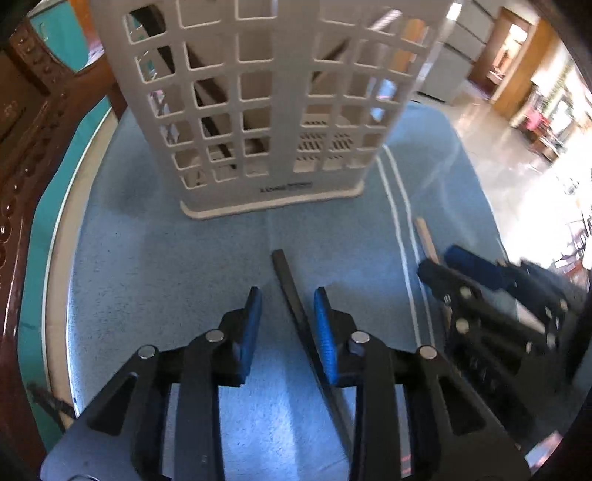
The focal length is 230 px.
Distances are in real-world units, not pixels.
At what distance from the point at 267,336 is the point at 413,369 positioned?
0.079m

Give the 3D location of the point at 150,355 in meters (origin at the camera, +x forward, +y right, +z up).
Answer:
(0.064, -0.049, -0.042)

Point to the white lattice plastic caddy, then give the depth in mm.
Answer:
(258, 110), 86 mm

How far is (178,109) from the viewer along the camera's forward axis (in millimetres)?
73

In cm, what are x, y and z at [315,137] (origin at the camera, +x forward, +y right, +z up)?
(11.0, 1.5, 5.2)

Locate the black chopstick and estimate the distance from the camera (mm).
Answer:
(292, 289), 127 mm

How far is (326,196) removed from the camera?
0.511 ft

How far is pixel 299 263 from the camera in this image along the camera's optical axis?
0.138 meters

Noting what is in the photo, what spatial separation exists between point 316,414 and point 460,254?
14.6 centimetres

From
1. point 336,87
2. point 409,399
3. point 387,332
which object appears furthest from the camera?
point 387,332

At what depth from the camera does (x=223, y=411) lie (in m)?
0.096

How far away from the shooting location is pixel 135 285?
118 millimetres

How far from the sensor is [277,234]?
0.476 feet

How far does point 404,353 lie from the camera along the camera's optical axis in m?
0.072

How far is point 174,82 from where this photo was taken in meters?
0.060

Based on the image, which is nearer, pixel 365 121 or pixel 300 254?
pixel 365 121

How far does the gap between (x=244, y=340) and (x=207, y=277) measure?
5.9cm

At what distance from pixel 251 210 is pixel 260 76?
0.296 ft

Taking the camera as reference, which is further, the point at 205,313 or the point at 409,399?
the point at 205,313
